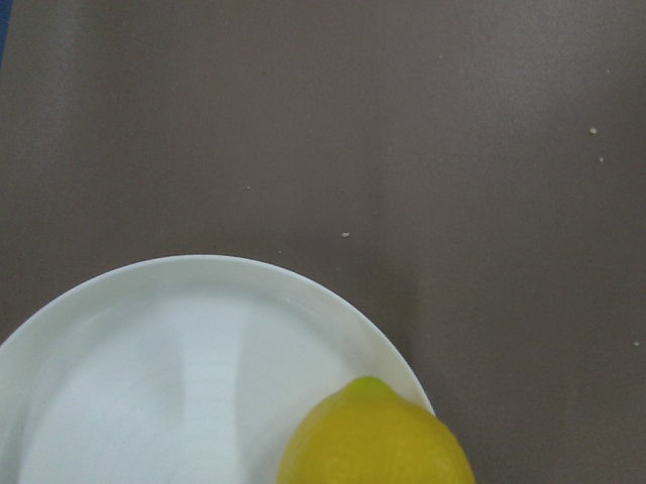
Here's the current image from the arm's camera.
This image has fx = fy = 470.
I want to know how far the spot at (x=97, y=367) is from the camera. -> about 18.2 cm
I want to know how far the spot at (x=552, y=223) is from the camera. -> about 19.8 cm
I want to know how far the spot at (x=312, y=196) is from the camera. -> about 19.8 cm
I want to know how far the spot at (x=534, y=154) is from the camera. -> about 20.1 cm
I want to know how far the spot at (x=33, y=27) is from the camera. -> about 20.6 cm
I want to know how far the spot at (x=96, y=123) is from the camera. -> about 20.1 cm
